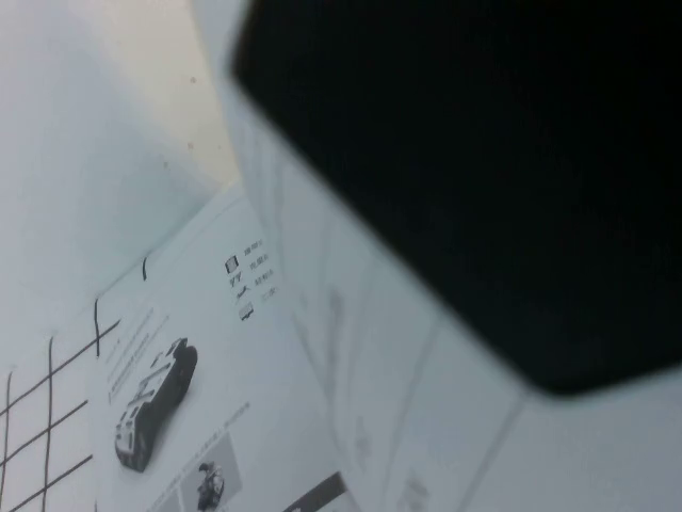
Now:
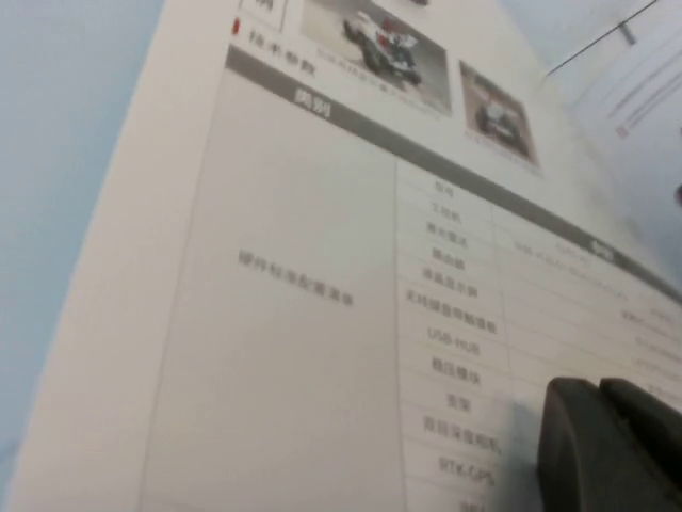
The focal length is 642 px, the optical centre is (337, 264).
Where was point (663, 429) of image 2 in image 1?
on the gripper
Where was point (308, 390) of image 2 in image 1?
out of view
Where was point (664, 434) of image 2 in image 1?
on the gripper
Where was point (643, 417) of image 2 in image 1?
on the gripper
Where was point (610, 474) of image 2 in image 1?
on the gripper
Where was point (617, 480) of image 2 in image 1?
on the gripper
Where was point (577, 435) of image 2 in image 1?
on the gripper
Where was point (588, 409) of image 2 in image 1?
on the gripper
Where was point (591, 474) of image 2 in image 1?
on the gripper
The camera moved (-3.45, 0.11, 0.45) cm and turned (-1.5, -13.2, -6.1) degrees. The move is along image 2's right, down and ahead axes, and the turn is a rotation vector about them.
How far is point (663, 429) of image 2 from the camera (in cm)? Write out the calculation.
In image 1: it moves with the camera, so can't triangulate
Estimated depth ≈ 9.1 cm
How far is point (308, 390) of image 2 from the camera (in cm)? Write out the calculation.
In image 1: out of view, so can't triangulate
Estimated depth ≈ 9.9 cm
